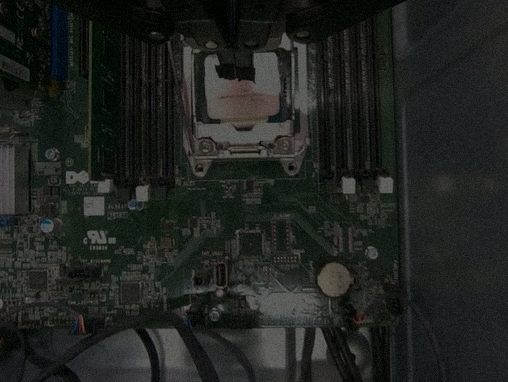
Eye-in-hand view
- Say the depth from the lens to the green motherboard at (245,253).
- 19.2cm
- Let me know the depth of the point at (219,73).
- 14.7cm
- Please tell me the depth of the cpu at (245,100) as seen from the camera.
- 18.6cm
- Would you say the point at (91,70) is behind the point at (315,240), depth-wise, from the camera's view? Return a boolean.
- false
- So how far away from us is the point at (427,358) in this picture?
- 16.2cm
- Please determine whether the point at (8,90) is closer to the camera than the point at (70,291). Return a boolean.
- true
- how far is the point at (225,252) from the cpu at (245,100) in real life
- 9.2cm
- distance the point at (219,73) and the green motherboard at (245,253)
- 10.4cm
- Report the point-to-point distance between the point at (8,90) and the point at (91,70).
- 4.2cm
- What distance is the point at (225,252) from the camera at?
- 19.2cm
